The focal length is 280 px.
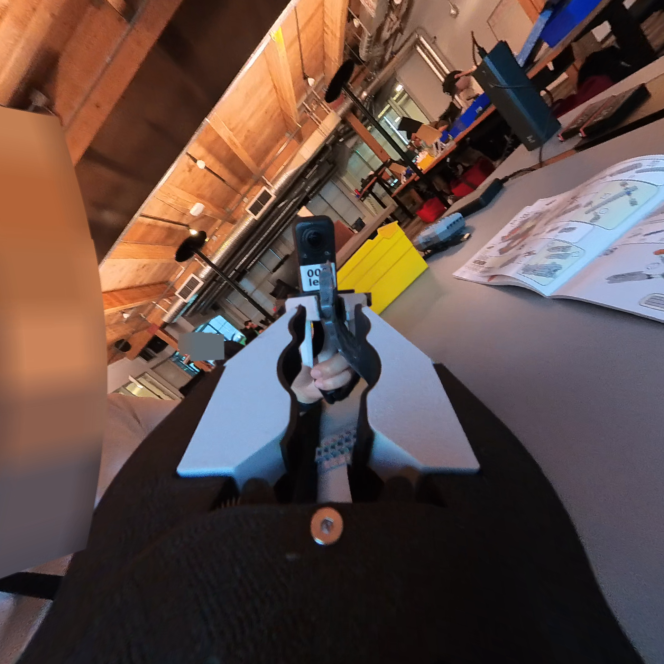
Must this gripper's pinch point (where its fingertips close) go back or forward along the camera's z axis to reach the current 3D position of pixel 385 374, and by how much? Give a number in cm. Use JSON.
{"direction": "back", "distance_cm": 6.3}

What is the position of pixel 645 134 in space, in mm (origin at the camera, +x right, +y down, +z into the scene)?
(315, -198, 279)

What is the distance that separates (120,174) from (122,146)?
29.4 centimetres

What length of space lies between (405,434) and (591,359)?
0.159m

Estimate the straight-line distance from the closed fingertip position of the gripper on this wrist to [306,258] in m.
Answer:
0.173

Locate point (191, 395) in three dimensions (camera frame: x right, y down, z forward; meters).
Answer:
(-0.042, 0.019, 0.083)

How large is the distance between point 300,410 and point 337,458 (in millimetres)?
127

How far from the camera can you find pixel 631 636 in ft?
0.290

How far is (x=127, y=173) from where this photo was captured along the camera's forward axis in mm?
3012

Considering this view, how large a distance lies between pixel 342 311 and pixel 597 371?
146 mm

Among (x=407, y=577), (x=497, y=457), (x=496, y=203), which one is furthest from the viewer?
(x=496, y=203)

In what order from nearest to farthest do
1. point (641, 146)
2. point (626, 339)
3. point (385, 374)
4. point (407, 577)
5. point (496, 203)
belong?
1. point (407, 577)
2. point (385, 374)
3. point (626, 339)
4. point (641, 146)
5. point (496, 203)

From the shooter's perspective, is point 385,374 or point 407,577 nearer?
point 407,577

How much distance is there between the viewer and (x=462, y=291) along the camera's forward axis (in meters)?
0.346

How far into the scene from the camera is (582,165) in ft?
1.101

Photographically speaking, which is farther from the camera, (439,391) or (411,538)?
(439,391)

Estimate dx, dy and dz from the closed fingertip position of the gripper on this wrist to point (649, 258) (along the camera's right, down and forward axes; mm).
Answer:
(195, -31, 16)

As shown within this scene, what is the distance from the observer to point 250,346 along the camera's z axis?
4.08 inches

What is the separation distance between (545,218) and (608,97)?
11.17 inches

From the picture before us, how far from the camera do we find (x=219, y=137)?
14.440ft

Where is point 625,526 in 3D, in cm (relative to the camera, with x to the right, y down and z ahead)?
(11.1, 7.4, 10.6)

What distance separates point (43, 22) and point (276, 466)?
362.2cm

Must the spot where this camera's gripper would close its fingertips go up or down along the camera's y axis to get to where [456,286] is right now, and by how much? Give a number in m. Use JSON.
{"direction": "up", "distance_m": 0.046}

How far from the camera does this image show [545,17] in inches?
60.71

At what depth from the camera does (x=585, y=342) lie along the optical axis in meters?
0.172

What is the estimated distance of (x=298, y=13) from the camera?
368.8 centimetres
